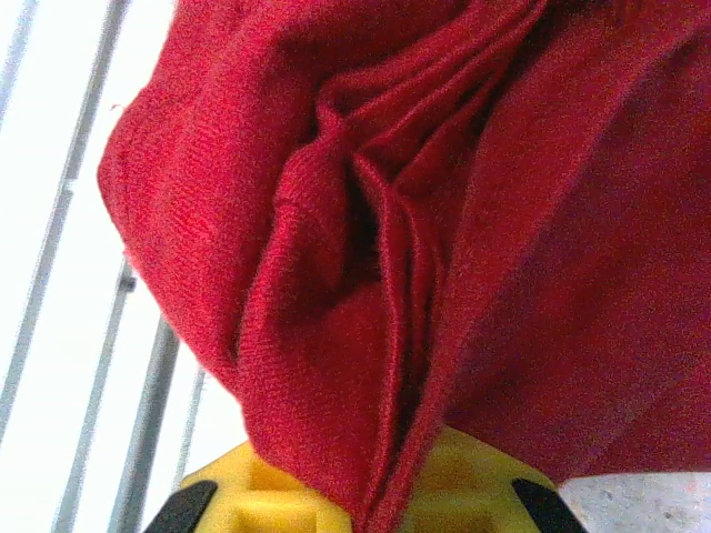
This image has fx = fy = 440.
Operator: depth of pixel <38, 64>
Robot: Roughly 159 mm.
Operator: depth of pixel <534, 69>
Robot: Roughly 127 mm.
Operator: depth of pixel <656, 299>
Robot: Roughly 141 mm.
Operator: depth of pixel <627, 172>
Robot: Roughly 140 mm.
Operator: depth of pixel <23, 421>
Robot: Roughly 144 mm.
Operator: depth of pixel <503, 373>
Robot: Roughly 139 mm.
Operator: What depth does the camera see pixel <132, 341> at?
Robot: I'd estimate 150 mm.
